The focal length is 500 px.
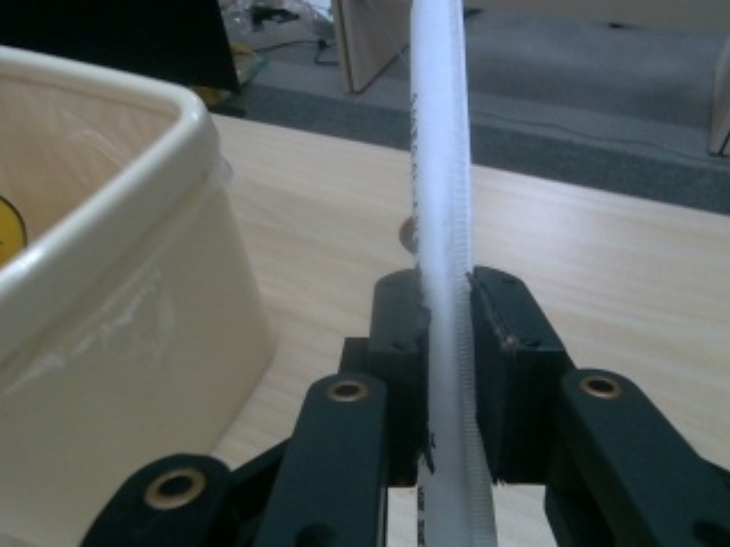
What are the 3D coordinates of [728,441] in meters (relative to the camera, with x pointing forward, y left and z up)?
(0.225, -0.174, -0.081)

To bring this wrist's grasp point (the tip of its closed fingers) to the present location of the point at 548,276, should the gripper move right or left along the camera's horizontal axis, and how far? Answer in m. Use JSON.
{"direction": "right", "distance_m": 0.099}

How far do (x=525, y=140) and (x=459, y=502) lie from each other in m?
1.56

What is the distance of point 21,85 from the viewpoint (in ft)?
0.79

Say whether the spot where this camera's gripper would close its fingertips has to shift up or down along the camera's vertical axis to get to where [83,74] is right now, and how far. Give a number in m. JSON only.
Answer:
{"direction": "up", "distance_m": 0.092}

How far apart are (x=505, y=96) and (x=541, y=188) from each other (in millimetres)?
1462

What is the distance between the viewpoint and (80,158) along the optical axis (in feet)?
0.85

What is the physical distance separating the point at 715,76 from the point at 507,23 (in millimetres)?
840

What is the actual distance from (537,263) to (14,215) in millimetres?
303

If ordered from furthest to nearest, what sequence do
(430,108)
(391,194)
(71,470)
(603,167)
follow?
(603,167)
(391,194)
(71,470)
(430,108)

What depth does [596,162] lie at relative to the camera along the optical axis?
139.2 centimetres

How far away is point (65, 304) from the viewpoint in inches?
5.92

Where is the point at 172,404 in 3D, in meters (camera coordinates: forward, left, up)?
(0.215, 0.081, -0.055)

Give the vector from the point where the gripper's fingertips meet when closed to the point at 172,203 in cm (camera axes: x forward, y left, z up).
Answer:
(6.7, 8.4, 3.1)

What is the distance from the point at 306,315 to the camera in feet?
1.00

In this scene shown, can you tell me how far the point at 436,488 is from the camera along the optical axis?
85 millimetres

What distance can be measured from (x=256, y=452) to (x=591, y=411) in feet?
0.72

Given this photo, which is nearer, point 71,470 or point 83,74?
point 71,470

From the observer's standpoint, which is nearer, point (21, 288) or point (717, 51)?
point (21, 288)

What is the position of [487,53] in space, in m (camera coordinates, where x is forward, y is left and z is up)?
(1.910, -0.480, 0.864)

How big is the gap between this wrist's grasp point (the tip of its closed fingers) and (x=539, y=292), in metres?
0.21

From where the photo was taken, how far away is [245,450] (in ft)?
0.83

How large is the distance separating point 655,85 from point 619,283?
5.686 ft

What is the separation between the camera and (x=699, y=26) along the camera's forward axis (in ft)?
3.96

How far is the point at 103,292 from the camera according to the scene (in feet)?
0.53

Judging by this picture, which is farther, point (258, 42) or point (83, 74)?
point (258, 42)

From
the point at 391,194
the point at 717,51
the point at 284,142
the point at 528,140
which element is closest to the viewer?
the point at 391,194
